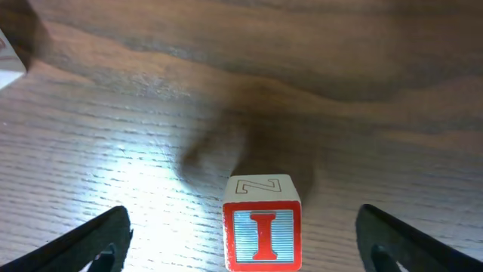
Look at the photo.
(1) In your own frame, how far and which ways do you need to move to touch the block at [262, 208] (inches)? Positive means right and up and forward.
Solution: +0.3, +0.3, +0.0
